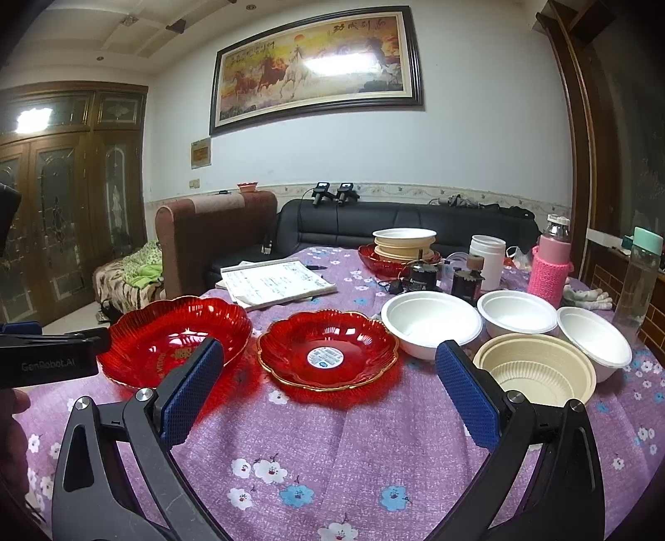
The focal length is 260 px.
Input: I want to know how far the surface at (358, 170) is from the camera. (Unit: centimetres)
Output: 174 centimeters.
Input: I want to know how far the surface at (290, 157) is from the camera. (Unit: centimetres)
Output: 187 centimeters.
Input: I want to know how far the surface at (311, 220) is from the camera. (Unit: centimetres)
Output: 167 centimeters.
